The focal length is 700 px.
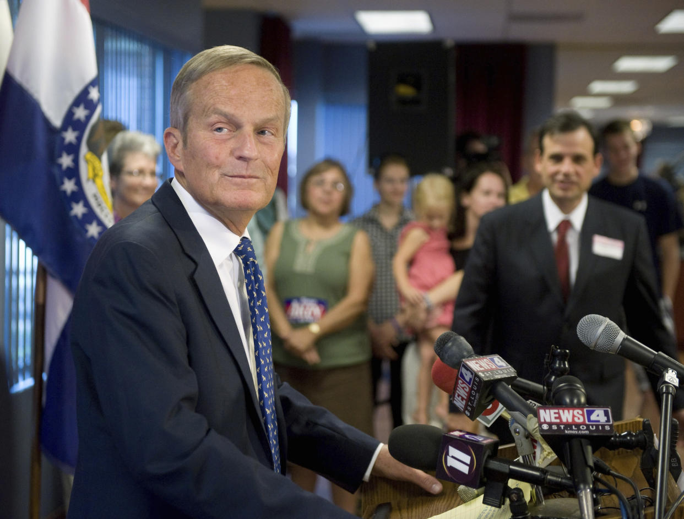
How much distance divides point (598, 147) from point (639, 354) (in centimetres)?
173

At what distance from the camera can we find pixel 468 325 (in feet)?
7.55

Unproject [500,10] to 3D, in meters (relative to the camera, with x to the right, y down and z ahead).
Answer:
(1.55, -2.43, 6.83)

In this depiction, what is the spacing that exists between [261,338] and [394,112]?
4.76 m

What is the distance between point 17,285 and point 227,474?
209 cm

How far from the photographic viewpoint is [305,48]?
27.7ft

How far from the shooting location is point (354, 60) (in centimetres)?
865

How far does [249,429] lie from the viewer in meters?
1.17

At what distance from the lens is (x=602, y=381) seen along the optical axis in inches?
87.2

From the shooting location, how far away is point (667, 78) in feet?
36.0

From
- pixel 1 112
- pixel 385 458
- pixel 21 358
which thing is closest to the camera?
pixel 385 458

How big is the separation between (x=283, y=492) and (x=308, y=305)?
2359 millimetres

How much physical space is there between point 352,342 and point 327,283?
1.04 ft

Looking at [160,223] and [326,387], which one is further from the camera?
[326,387]

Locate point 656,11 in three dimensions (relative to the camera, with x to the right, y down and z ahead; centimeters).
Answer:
(305, -240, 679)

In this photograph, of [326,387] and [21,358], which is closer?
[21,358]

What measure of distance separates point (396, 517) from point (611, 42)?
839 centimetres

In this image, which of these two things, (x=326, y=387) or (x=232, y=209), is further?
(x=326, y=387)

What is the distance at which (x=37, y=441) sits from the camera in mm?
2299

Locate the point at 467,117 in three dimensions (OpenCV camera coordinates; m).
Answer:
(1.52, -1.73, 8.52)

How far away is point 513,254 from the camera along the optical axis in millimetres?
2334

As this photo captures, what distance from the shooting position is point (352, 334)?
3.43m

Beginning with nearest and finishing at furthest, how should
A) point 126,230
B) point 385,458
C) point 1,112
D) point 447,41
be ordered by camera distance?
point 126,230 < point 385,458 < point 1,112 < point 447,41
